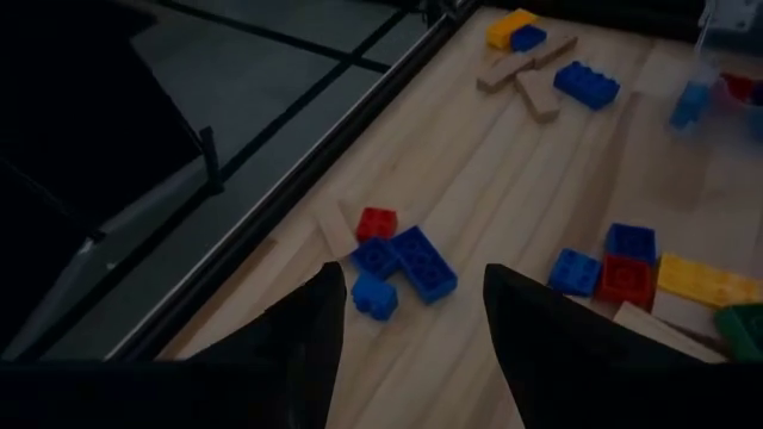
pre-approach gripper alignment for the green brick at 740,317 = right by 23.2 cm, down by 9.7 cm
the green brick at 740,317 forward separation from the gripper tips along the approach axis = 12.5 cm
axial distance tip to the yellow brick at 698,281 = 16.5 cm
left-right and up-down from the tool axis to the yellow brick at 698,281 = right by 23.2 cm, down by 9.1 cm
